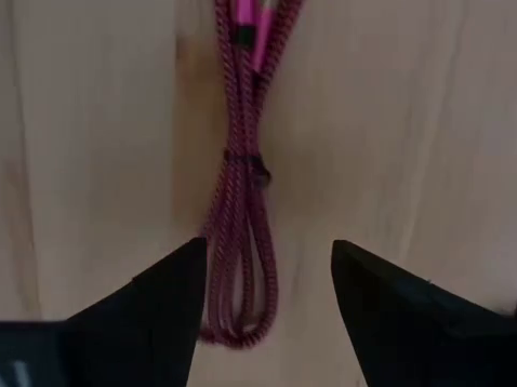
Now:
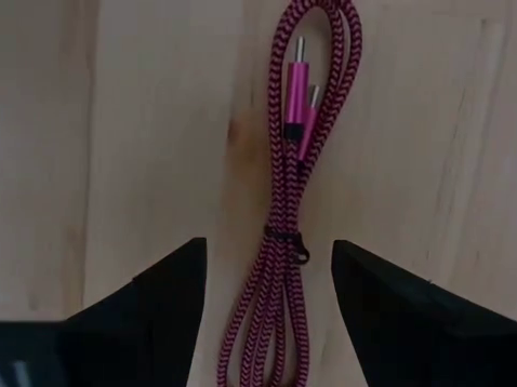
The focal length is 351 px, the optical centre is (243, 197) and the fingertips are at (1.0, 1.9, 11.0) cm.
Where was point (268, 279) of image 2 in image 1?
[229, 206]
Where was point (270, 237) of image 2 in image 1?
[230, 160]
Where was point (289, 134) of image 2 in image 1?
[241, 38]
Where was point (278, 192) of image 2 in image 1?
[233, 108]
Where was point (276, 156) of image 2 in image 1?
[228, 66]
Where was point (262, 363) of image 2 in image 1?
[230, 296]
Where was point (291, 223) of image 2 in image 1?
[250, 142]
